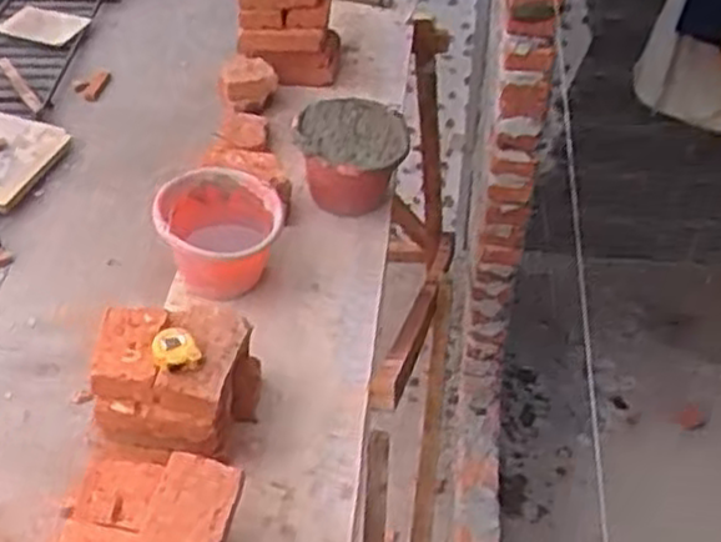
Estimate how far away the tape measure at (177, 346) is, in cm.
133.8
